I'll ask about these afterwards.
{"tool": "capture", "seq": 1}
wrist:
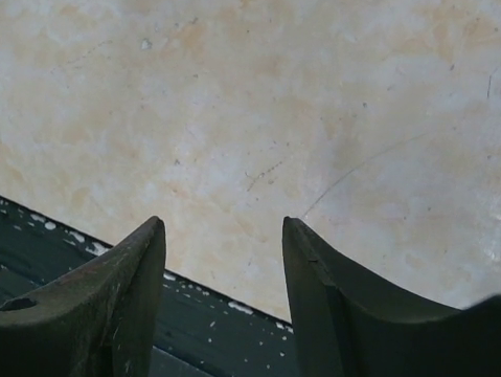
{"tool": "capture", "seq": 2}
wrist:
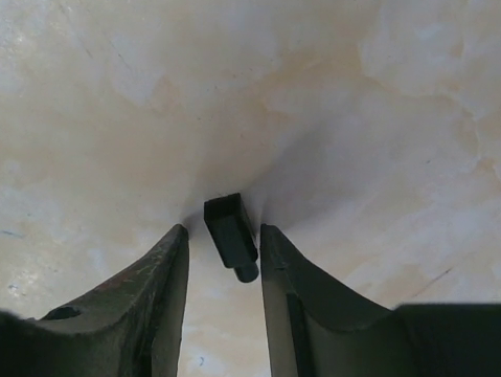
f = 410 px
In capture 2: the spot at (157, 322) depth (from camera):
8.3cm
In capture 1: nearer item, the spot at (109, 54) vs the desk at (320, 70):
The desk at (320, 70)
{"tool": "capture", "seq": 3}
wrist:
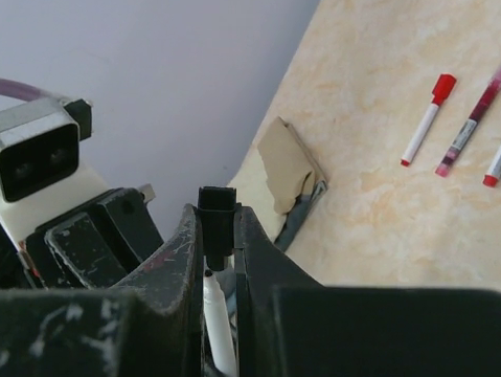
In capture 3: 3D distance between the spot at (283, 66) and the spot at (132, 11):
31.2cm
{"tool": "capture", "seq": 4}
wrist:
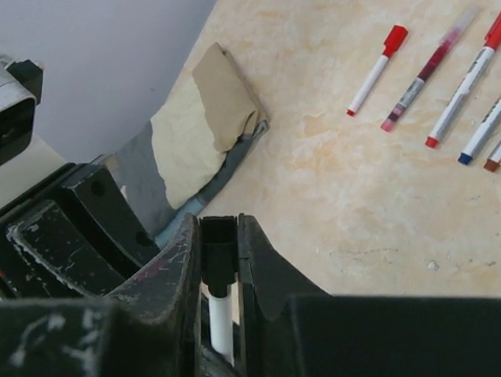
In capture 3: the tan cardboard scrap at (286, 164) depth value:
56.3cm
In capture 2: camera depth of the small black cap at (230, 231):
14.1cm
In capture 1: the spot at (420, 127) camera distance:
23.9cm
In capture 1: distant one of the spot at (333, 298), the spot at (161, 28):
The spot at (161, 28)
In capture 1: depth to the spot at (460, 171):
23.5cm
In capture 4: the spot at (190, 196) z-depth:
54.7cm
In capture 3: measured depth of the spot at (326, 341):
3.7cm
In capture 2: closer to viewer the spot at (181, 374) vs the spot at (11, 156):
The spot at (11, 156)
